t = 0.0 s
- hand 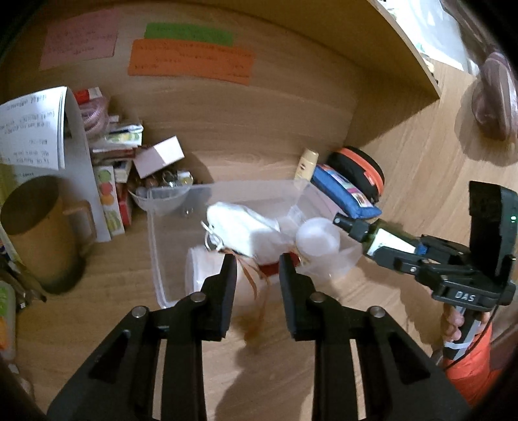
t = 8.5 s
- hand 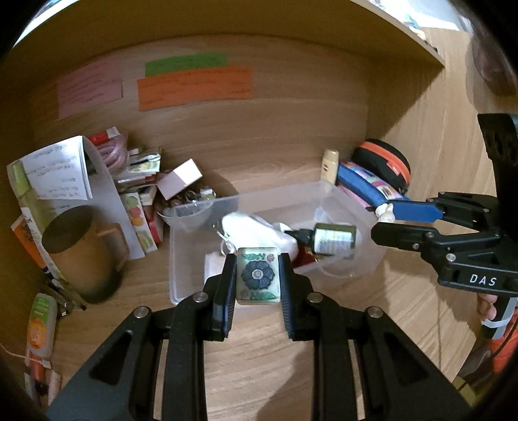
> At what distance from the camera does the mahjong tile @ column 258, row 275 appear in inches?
4
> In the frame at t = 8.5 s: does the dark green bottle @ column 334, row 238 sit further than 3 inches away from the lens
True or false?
True.
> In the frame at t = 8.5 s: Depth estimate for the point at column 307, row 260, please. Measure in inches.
9
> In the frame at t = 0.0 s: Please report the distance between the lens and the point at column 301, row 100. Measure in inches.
14
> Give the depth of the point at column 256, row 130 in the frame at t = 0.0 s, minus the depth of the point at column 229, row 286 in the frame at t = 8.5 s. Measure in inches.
11
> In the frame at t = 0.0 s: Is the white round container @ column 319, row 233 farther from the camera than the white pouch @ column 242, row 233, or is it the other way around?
white round container
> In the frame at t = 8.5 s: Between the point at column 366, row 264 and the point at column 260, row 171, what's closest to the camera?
point at column 366, row 264
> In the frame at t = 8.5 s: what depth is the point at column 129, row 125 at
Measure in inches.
11
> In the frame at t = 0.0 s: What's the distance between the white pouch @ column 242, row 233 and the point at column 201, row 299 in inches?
5
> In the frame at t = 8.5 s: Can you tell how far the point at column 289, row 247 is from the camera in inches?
7
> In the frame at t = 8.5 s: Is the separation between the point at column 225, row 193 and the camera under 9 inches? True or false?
False.
